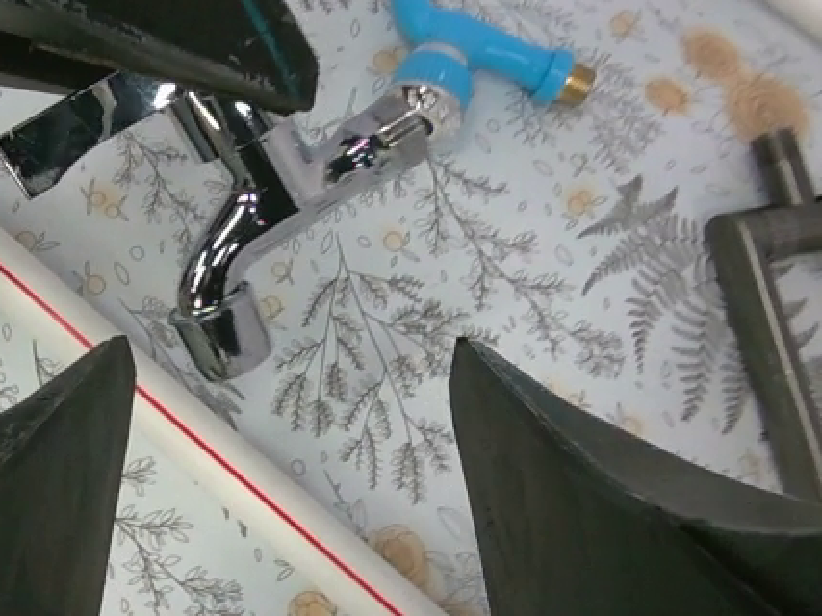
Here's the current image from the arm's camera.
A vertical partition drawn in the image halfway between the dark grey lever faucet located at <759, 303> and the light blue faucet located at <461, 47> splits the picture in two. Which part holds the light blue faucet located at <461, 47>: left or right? left
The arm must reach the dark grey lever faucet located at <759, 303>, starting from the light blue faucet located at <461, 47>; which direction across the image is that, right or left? right
